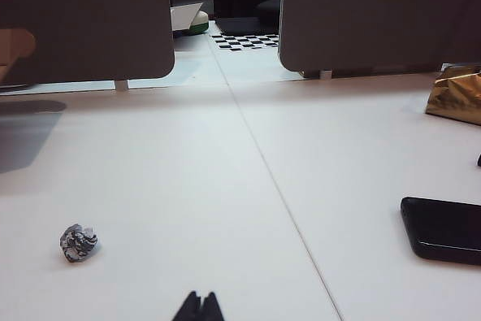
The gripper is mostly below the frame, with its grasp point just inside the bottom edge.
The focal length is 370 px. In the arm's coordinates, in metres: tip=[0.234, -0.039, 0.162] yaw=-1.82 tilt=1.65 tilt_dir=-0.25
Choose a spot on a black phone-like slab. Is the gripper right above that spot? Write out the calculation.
Black phone-like slab: pixel (449, 229)
Where the gripper would land: below the image
Offset right in the image ≈ 0.194 m
Offset up in the image ≈ 0.204 m
Image right, in the arm's axes = (cos(yaw), sin(yaw)) = (cos(-1.82), sin(-1.82)) = (-0.247, -0.969)
Image up, in the arm's axes = (-sin(yaw), cos(yaw)) = (0.969, -0.247)
Move = offset right × image right + offset up × image up = 0.194 × (-0.247, -0.969) + 0.204 × (0.969, -0.247) = (0.150, -0.238) m
New position = tip + move = (0.234, -0.039) + (0.150, -0.238) = (0.384, -0.277) m
Length of the move = √(0.150² + (-0.238)²) = 0.281 m
Lined up (within 0.02 m)? 0.281 ≥ 0.02, so no
